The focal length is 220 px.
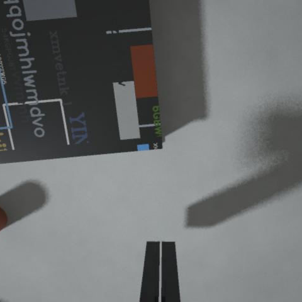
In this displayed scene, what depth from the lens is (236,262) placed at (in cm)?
11.5

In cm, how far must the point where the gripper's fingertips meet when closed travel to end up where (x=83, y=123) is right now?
6.7

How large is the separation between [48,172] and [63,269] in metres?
0.054

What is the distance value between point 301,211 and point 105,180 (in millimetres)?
103

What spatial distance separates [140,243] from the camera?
115 mm

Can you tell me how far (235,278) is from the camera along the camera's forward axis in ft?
0.384

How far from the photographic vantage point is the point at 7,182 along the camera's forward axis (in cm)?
11.2

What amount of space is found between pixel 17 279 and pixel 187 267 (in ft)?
0.301

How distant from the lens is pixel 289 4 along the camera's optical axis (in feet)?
0.300

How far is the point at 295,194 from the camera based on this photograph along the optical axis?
10.7 centimetres

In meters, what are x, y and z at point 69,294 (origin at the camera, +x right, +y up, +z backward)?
(-0.044, -0.079, -0.123)

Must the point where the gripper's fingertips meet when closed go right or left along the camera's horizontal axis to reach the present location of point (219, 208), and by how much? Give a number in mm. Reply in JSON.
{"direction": "right", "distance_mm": 31}

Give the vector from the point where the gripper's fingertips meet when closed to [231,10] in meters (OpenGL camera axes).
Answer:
(0.031, 0.109, 0.007)

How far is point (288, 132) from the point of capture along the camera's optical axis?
101mm

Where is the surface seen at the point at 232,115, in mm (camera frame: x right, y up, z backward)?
(39, 17, -101)

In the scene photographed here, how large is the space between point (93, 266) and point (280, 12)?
0.508 feet

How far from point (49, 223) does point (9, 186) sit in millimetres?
26

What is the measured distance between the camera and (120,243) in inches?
4.56

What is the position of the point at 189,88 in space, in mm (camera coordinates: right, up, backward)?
(18, 29, -100)

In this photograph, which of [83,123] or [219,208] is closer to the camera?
[83,123]

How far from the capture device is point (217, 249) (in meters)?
0.114

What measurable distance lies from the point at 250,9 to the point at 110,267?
144mm
